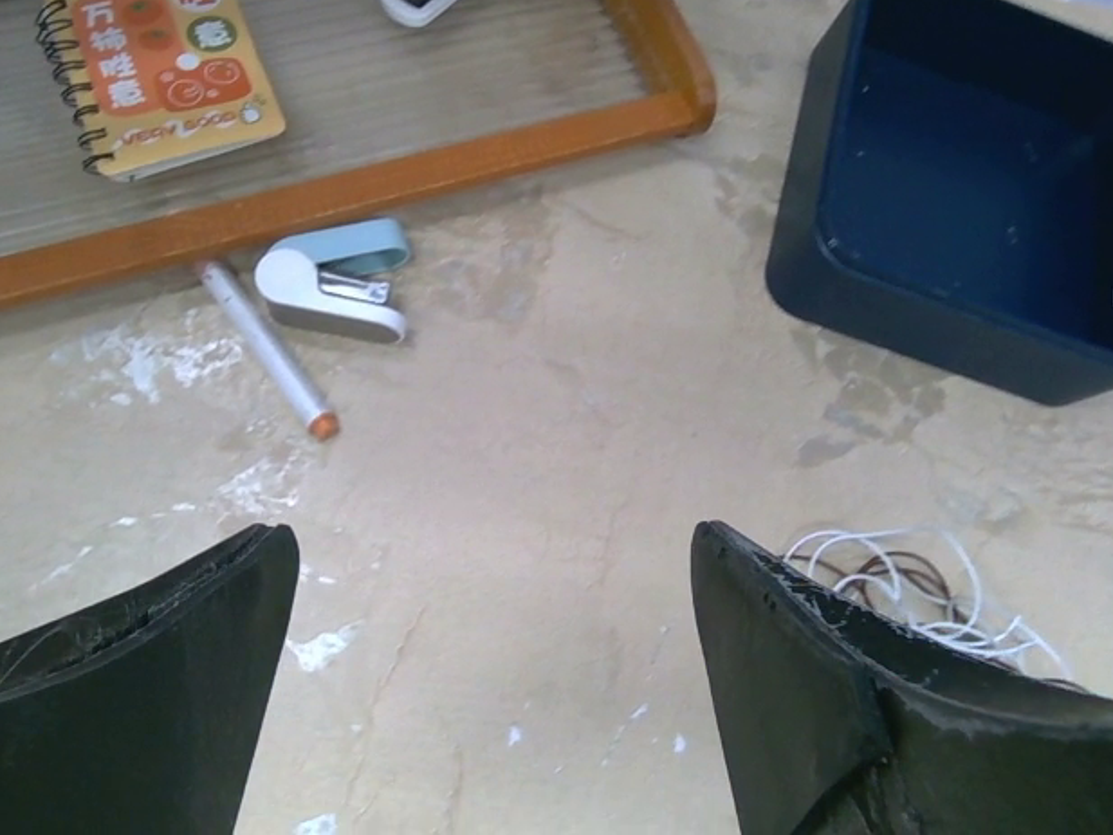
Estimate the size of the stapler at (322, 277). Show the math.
Actual size: about 5.9 cm
Opposite edges: (255, 274), (382, 280)
Apparent size = sqrt((382 - 255)^2 + (280 - 274)^2) = 127 px
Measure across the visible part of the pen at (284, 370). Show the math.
Actual size: about 9.5 cm
Opposite edges: (208, 262), (332, 437)
Apparent size = sqrt((332 - 208)^2 + (437 - 262)^2) = 214 px
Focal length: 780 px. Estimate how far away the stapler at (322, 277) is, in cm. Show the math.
Distance from the camera = focal length * actual size / apparent size = 780 * 5.9 / 127 = 36.2 cm
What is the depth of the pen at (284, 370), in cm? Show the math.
Distance from the camera = focal length * actual size / apparent size = 780 * 9.5 / 214 = 34.6 cm
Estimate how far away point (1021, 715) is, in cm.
6.2
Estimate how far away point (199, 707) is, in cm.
10.4
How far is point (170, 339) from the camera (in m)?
0.341
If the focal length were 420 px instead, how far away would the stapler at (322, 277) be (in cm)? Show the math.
Distance from the camera = focal length * actual size / apparent size = 420 * 5.9 / 127 = 19.5 cm
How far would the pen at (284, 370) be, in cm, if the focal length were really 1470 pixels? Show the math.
Distance from the camera = focal length * actual size / apparent size = 1470 * 9.5 / 214 = 65.3 cm
